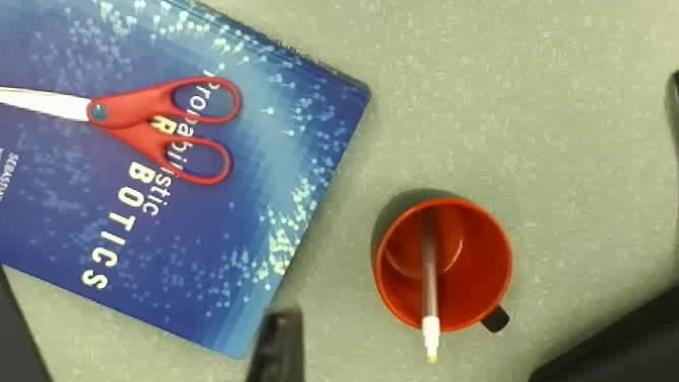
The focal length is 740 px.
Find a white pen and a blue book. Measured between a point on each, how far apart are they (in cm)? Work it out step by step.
White pen: pixel (432, 294), depth: about 48.5 cm
Blue book: pixel (140, 203), depth: about 49.7 cm
Gap across the image: about 20.4 cm
Depth gap = 49.7 - 48.5 = 1.2 cm
Straight-line distance = sqrt(gap across the image^2 + depth gap^2) = sqrt(20.4^2 + 1.2^2) = 20.4 cm
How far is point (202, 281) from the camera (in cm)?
51.4
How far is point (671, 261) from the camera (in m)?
0.568
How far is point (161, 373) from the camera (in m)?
0.565
